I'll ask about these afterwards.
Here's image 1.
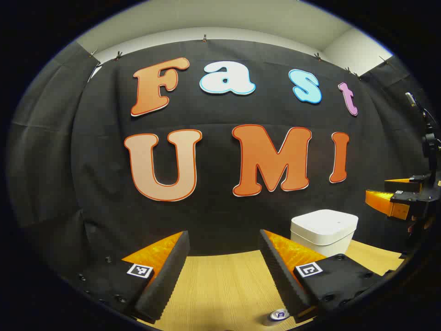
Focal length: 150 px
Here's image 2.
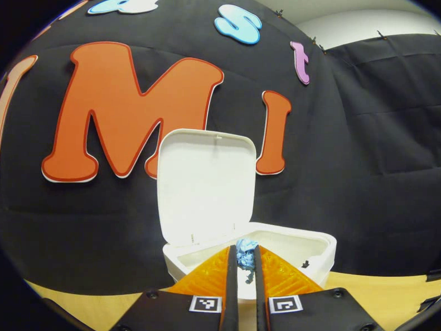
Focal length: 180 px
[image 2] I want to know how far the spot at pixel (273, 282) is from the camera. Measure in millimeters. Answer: I'd say 77 mm.
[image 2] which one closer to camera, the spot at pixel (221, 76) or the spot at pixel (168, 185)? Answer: The spot at pixel (168, 185) is nearer.
